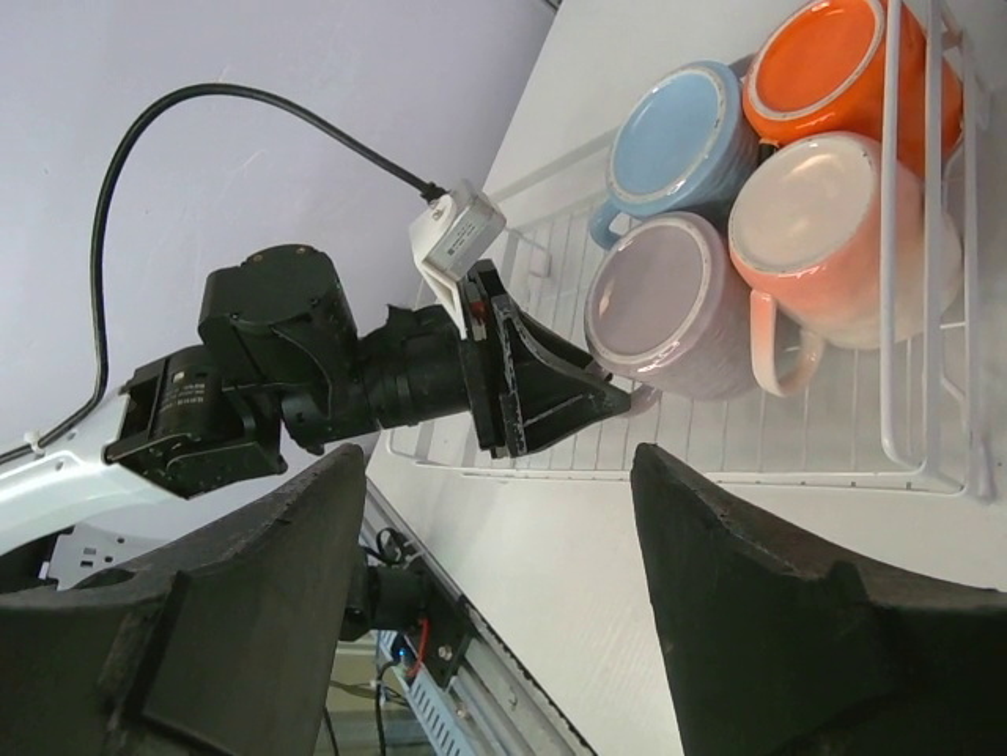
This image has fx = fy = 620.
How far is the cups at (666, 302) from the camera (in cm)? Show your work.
Actual size: about 10.4 cm
Edges: (661, 217), (673, 393)
Size in the image = sqrt((673 - 661)^2 + (393 - 217)^2) = 176 px
Depth = focal length * actual size / size in the image = 620 * 10.4 / 176 = 36.6 cm
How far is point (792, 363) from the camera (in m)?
0.34
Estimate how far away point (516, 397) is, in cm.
35.4
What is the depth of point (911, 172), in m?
0.29
